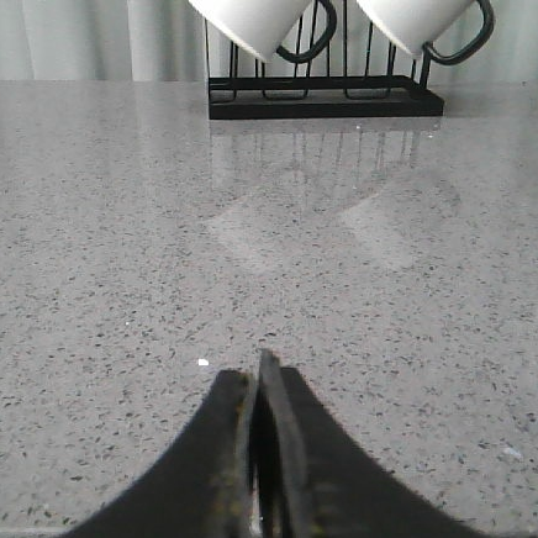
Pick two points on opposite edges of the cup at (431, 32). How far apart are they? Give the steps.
Real span ≈ 9.1 cm
Edge pixels: (383, 32), (491, 32)
Span in pixels = 491 - 383 = 108 px
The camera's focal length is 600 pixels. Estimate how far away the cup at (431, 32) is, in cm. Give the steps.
Distance from the camera = focal length * real span / span in pixels = 600 * 9.1 / 108 = 50.6 cm
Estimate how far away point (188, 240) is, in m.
0.34
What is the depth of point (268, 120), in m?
0.57
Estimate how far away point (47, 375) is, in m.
0.23
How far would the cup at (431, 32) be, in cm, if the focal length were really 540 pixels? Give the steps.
Distance from the camera = focal length * real span / span in pixels = 540 * 9.1 / 108 = 45.5 cm
